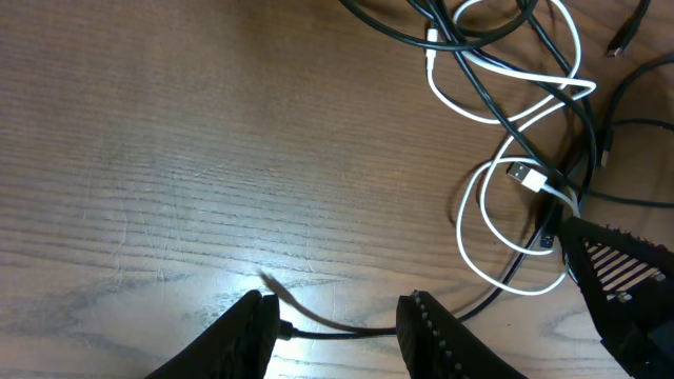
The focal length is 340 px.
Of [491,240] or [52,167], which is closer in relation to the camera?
[52,167]

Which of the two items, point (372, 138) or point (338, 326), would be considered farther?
point (338, 326)

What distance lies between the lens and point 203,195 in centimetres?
21.9

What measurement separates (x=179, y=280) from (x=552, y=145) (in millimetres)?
298

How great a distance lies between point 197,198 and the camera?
0.218 m

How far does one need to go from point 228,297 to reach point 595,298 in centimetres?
24.1

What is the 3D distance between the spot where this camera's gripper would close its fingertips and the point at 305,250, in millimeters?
151

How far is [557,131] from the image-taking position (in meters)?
0.272

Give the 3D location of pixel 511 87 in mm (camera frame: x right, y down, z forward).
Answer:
(128, -76, 253)

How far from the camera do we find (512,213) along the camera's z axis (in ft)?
0.920

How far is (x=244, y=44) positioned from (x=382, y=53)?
8.8 centimetres

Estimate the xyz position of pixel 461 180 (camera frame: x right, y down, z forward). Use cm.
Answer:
(9.4, -0.7, 26.2)

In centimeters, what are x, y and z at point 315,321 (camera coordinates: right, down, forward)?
(-1.8, 10.0, 26.0)

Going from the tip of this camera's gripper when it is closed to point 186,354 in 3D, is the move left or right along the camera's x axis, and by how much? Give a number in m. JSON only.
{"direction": "left", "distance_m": 0.027}

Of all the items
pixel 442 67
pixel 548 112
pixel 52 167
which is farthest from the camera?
pixel 548 112

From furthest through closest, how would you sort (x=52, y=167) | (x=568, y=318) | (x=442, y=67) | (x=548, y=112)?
(x=568, y=318)
(x=548, y=112)
(x=442, y=67)
(x=52, y=167)

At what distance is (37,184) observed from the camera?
0.195 meters

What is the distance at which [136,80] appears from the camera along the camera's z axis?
195 millimetres

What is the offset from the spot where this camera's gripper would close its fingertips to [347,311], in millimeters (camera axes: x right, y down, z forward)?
(7, 60, 169)

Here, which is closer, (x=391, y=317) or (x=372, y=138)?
(x=372, y=138)

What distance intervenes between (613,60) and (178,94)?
323 mm

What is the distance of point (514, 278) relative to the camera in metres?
0.297

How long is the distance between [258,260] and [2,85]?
17.1 centimetres

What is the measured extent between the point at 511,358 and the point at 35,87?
415 millimetres

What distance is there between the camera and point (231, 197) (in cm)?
22.3

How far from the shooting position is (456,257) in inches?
10.92

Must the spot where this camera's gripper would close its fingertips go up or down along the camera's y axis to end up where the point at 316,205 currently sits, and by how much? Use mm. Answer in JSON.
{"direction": "up", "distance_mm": 23}
